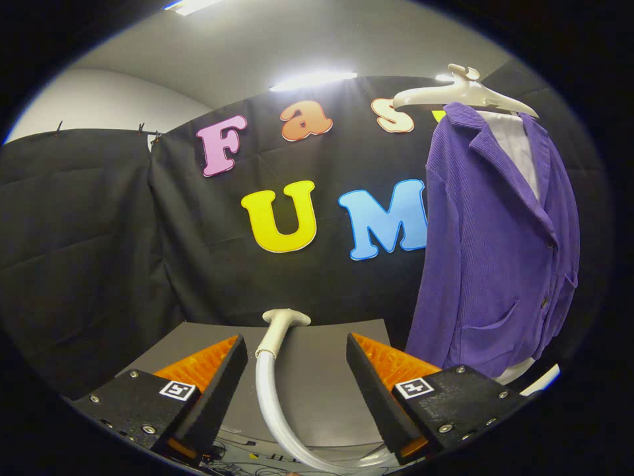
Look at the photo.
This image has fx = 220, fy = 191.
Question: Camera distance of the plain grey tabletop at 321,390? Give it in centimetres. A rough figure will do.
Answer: I'd say 23 cm.

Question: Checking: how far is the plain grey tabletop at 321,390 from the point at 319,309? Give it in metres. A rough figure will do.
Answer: They're about 0.65 m apart.

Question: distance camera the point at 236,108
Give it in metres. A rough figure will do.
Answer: It's roughly 0.83 m from the lens.

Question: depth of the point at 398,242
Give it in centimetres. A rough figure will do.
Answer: The depth is 81 cm.

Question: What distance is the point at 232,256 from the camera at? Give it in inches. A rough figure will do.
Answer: The point at 232,256 sits about 33 in away.

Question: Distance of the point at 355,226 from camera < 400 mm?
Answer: No.

